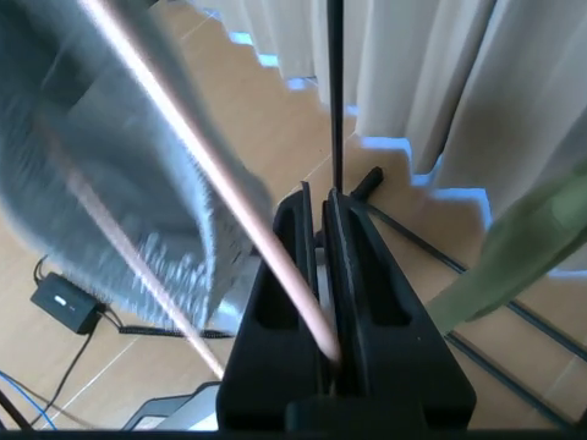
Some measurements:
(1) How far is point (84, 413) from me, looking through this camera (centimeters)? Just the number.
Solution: 107.3
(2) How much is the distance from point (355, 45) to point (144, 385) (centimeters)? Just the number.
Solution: 100.3
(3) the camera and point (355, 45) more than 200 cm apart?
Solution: no
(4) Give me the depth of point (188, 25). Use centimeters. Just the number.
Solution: 141.5
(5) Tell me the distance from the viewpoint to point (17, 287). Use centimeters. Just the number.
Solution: 125.2
